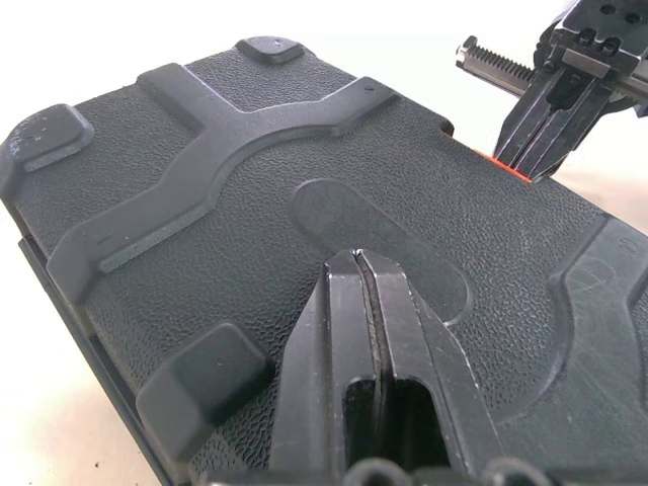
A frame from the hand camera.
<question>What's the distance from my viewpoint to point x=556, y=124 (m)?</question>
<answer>Approx. 0.162 m.</answer>
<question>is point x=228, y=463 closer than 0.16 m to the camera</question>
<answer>Yes.</answer>
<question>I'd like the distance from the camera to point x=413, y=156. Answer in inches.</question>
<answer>Approx. 5.7 in.</answer>
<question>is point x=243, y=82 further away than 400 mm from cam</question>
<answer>No.</answer>
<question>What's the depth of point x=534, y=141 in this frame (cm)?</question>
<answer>Approx. 16.3 cm.</answer>
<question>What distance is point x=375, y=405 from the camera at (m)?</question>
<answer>Approx. 0.062 m.</answer>
